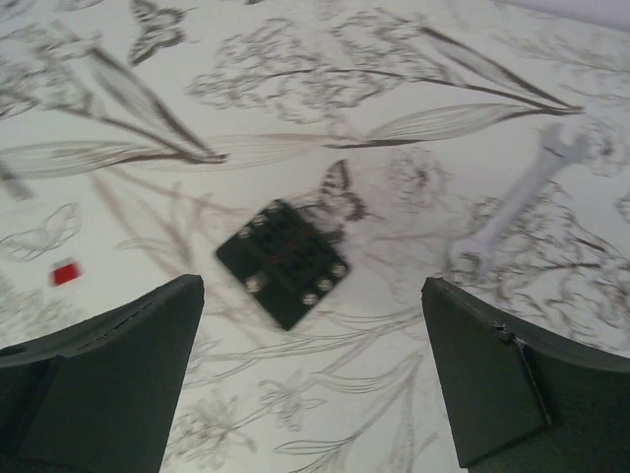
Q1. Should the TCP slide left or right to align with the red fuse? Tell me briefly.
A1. From what I can see, left.

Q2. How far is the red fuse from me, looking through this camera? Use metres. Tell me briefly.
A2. 0.298 meters, roughly.

